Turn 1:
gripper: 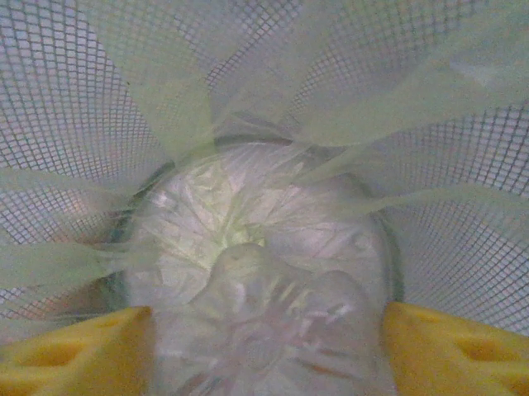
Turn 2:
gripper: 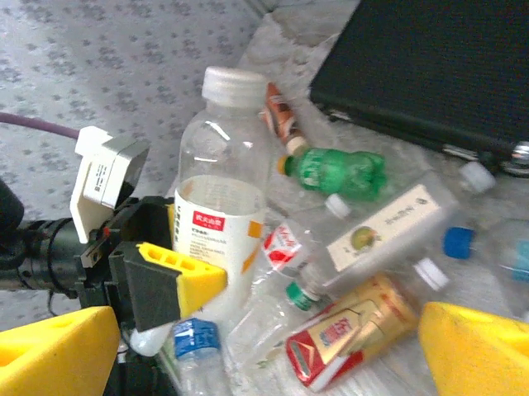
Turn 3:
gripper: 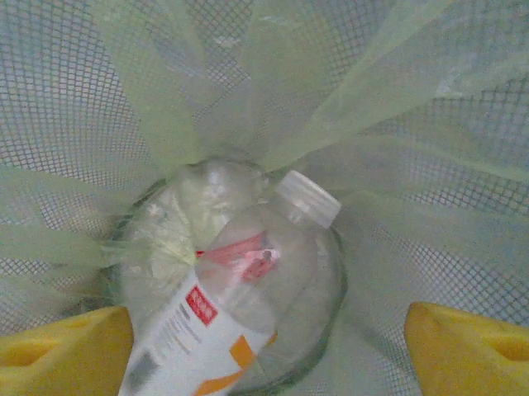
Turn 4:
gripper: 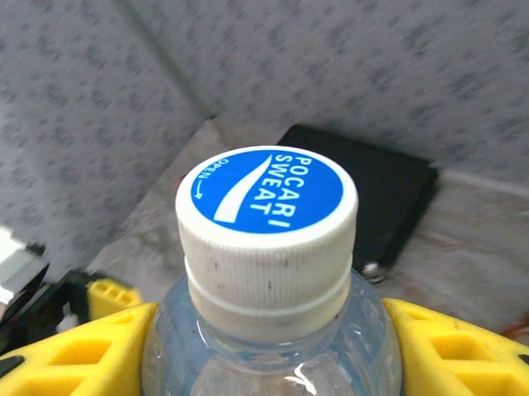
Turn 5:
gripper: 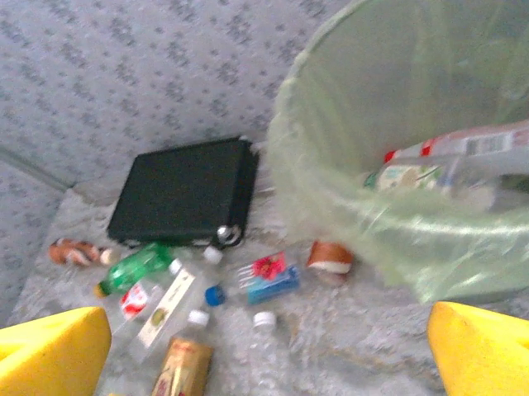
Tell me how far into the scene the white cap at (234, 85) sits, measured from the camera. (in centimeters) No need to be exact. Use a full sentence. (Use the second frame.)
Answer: The range from the camera to the white cap at (234, 85) is 19 cm.
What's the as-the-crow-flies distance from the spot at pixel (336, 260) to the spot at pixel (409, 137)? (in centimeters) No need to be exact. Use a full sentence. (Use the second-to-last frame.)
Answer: Going straight from the spot at pixel (336, 260) to the spot at pixel (409, 137) covers 55 cm.
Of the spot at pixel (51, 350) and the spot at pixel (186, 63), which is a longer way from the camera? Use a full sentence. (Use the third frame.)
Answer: Given the spot at pixel (51, 350) and the spot at pixel (186, 63), the farther one from the lens is the spot at pixel (186, 63).
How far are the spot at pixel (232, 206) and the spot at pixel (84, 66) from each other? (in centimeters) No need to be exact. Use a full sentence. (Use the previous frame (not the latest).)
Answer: The distance of the spot at pixel (232, 206) from the spot at pixel (84, 66) is about 78 cm.
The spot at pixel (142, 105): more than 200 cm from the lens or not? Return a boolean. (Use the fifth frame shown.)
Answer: false
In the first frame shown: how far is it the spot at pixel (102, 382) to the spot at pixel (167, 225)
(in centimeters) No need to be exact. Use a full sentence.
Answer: The vector from the spot at pixel (102, 382) to the spot at pixel (167, 225) has a length of 19 cm.
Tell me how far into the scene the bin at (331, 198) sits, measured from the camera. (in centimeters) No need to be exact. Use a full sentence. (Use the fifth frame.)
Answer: The range from the camera to the bin at (331, 198) is 21 cm.
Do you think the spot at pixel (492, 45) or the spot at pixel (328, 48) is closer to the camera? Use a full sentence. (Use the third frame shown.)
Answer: For the spot at pixel (492, 45) versus the spot at pixel (328, 48), closer to the camera is the spot at pixel (492, 45).
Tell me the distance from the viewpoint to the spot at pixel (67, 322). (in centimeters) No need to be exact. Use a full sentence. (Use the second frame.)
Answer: The spot at pixel (67, 322) lies at roughly 8 cm from the camera.
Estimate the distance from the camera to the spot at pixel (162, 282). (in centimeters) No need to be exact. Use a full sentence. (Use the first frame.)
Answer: The spot at pixel (162, 282) appears at a camera distance of 25 cm.
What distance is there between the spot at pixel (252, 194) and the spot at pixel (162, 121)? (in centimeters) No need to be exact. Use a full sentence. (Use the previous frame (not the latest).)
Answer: Between the spot at pixel (252, 194) and the spot at pixel (162, 121), the distance is 86 cm.
